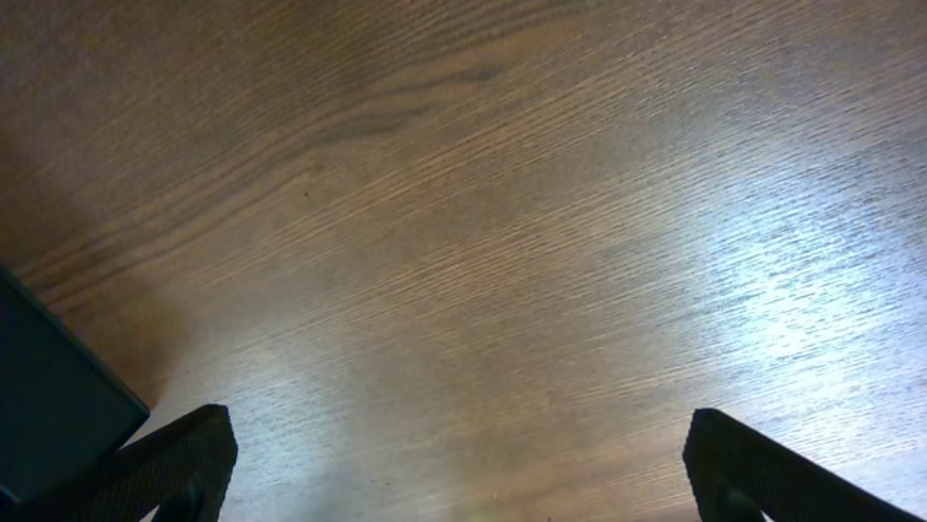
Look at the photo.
Relative to the gripper, the container seen at x=42, y=399 is on the left.
